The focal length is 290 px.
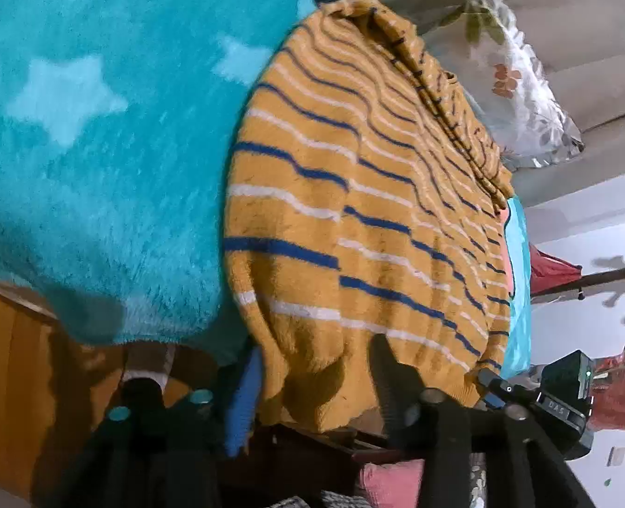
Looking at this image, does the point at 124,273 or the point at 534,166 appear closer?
the point at 124,273

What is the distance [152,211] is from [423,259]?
16.1cm

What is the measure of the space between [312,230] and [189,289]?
0.188 feet

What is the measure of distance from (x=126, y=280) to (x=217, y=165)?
62 mm

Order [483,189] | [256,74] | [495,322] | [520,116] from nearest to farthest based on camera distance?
1. [256,74]
2. [495,322]
3. [483,189]
4. [520,116]

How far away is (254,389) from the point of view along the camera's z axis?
0.09 m

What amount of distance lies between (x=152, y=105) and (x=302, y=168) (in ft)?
0.25

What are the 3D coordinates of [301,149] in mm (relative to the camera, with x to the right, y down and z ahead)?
(-5, -51, 134)

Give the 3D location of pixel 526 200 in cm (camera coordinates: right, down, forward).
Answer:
(66.9, -17.7, 70.5)

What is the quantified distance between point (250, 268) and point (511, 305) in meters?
0.48

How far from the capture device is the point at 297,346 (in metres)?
0.12

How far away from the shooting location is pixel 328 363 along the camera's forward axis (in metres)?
0.12

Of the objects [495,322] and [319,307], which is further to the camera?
[495,322]

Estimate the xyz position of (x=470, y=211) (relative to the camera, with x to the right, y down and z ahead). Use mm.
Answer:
(181, -51, 291)

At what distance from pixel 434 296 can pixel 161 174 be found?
0.18 metres

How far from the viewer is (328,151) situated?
0.464 feet

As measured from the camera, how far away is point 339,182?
13.7 centimetres

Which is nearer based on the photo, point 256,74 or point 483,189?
point 256,74

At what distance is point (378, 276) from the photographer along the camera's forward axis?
159 mm

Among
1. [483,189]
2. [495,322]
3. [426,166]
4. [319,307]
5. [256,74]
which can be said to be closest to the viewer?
[319,307]

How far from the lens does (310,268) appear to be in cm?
11.7

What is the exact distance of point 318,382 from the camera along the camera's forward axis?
12.1cm

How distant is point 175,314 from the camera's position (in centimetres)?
10.7
